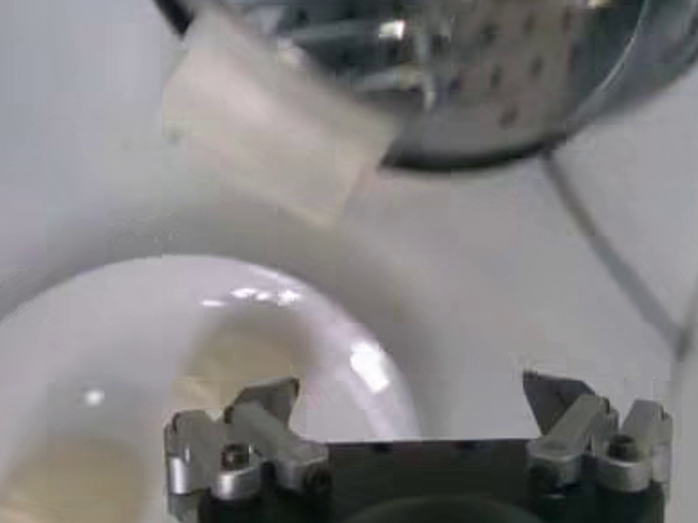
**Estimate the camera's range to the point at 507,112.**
28.9 centimeters

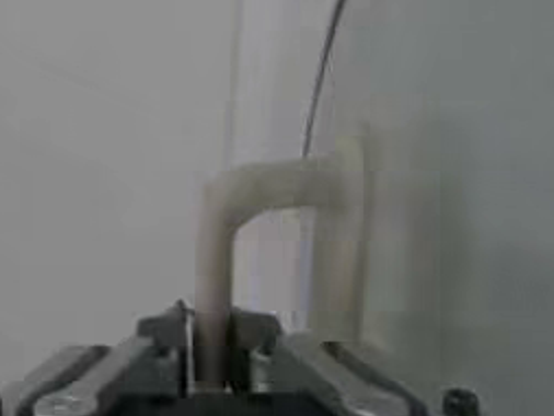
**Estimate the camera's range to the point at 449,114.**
25.2 centimeters

